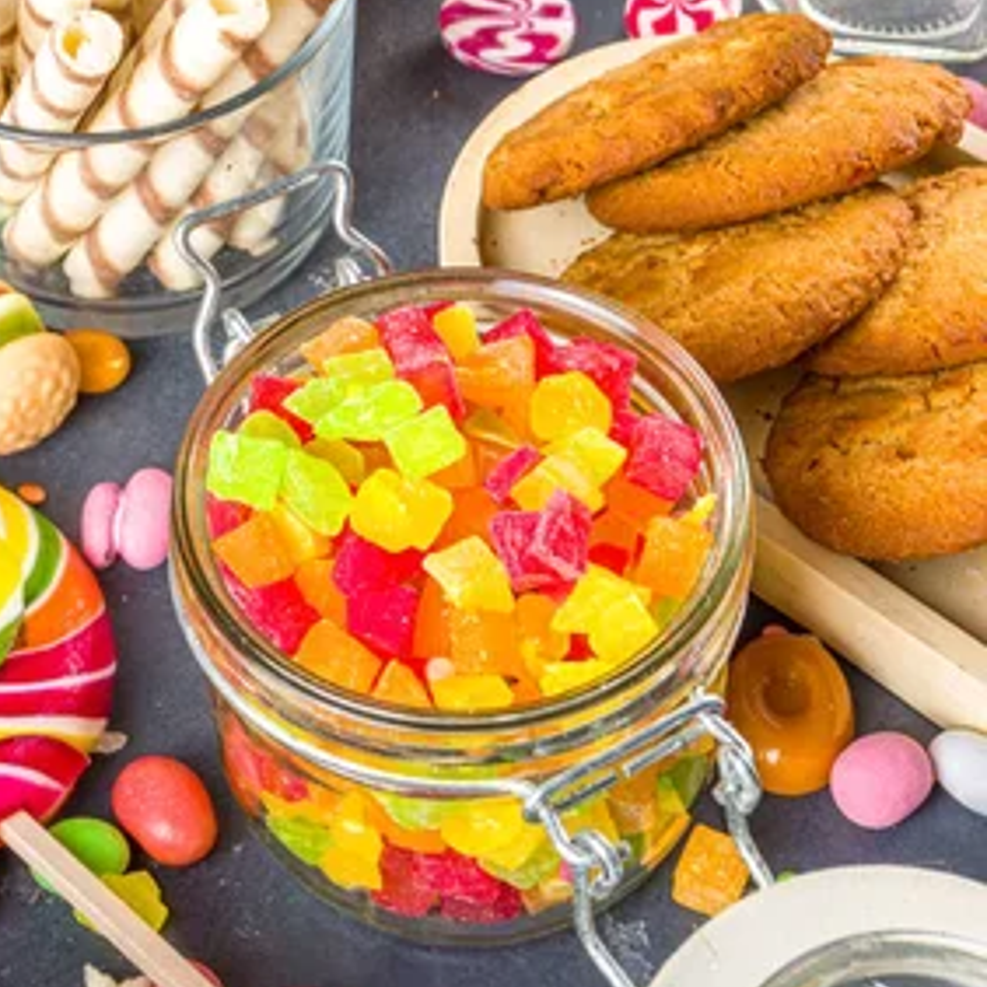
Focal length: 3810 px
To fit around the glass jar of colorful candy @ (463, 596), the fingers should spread 11.2 cm.
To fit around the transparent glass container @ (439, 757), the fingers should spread 11.9 cm.
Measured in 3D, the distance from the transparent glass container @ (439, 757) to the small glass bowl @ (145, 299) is 16.5 cm.
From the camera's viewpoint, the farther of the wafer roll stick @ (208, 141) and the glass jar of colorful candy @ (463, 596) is the wafer roll stick.
